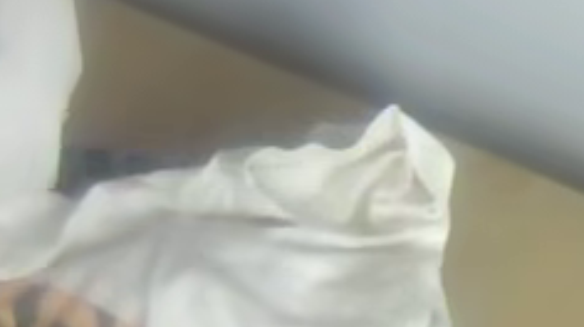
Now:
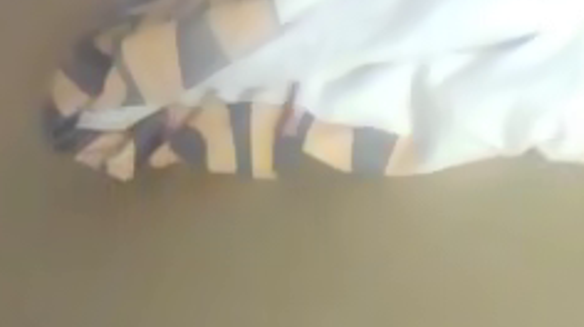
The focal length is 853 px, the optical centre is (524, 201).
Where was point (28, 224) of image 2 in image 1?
out of view
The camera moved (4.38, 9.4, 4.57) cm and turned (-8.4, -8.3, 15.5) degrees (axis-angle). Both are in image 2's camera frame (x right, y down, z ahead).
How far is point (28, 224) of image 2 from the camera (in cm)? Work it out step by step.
Same point in image 1: out of view, so can't triangulate
Depth: about 41.7 cm
